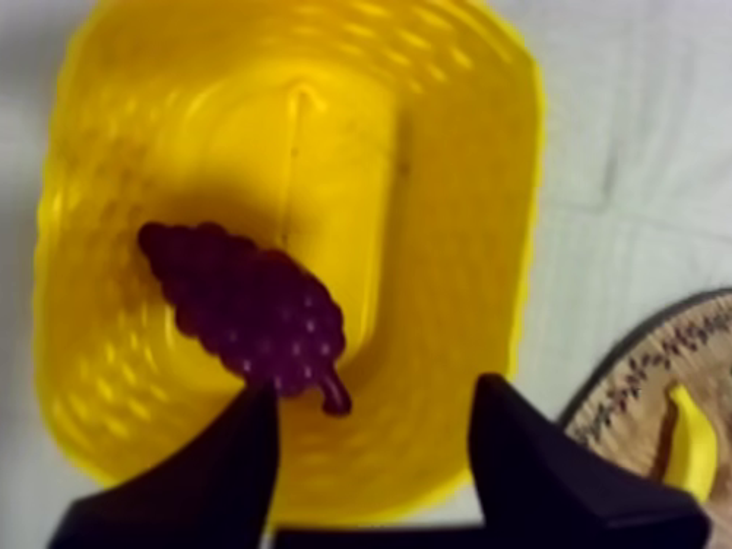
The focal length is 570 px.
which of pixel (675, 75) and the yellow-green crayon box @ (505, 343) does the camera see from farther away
I don't see a yellow-green crayon box.
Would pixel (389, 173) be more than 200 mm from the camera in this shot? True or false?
true
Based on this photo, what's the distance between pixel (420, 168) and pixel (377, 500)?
174 mm
